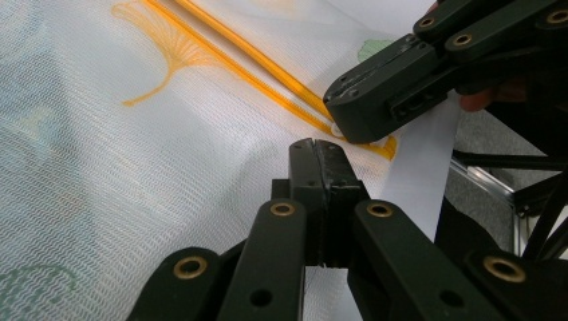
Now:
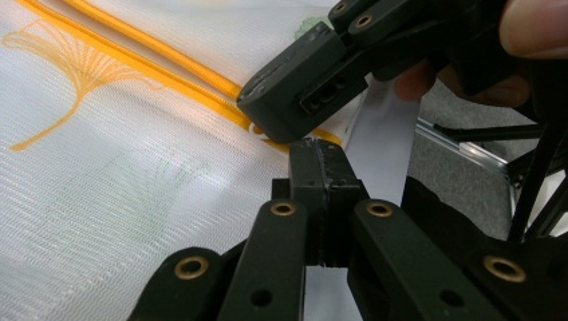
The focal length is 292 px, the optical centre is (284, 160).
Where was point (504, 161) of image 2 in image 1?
[510, 189]
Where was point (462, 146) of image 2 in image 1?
[470, 170]
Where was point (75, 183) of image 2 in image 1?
[168, 146]
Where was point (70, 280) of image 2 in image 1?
[164, 226]
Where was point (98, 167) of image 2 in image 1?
[186, 135]
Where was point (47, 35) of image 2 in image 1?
[145, 17]
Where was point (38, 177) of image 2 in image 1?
[138, 136]
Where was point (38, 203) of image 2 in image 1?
[139, 159]
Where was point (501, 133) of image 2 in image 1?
[511, 161]
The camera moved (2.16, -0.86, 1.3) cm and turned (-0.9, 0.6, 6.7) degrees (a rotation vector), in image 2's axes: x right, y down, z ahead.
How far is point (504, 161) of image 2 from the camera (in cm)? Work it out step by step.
Same point in image 1: (510, 189)
Lens distortion: small
With the camera's turn undone = (510, 189) rotated by (0.9, -0.6, -6.7) degrees = (507, 158)
Parallax in x = 507 - 504 = 3 px, too small to triangulate
Depth: about 114.0 cm
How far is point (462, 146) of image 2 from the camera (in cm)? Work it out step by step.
Same point in image 1: (470, 170)
Lens distortion: small
With the camera's turn undone = (470, 170) rotated by (0.9, -0.6, -6.7) degrees = (465, 144)
Parallax in x = 465 - 462 = 3 px, too small to triangulate
Depth: about 111.6 cm
